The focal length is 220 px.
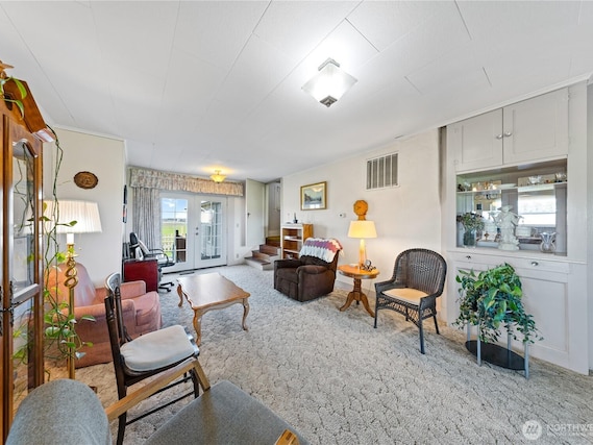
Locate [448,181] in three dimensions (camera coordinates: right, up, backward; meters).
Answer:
(1.78, 0.48, -2.75)

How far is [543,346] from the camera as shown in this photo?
7.05 ft

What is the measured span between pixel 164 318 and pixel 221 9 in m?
3.17

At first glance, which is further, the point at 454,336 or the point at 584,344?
the point at 454,336

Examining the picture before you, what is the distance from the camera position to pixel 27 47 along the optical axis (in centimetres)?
137

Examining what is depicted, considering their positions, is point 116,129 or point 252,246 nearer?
point 116,129

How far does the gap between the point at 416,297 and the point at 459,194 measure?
1.34 metres

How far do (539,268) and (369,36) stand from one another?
2.46 meters

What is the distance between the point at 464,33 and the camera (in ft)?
4.79

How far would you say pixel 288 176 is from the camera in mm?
5611

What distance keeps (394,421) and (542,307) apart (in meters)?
1.80

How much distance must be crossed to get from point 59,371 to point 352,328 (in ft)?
9.07

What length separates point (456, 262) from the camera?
104 inches

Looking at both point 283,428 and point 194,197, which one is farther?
point 194,197

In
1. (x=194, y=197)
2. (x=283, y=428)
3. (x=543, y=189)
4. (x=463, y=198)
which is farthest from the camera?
(x=194, y=197)

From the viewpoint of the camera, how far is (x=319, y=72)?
1.71 m

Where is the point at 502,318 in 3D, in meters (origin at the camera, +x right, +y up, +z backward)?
(1.72, -0.81, -1.98)

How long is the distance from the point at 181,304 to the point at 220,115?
267 cm

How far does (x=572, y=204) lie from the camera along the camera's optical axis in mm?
2029

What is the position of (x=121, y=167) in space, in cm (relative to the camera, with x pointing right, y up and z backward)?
(-244, 76, -292)

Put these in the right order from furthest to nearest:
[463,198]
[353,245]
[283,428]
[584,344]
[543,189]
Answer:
1. [353,245]
2. [463,198]
3. [543,189]
4. [584,344]
5. [283,428]

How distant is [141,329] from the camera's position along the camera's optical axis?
208 centimetres

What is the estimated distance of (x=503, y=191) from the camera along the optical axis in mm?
2548
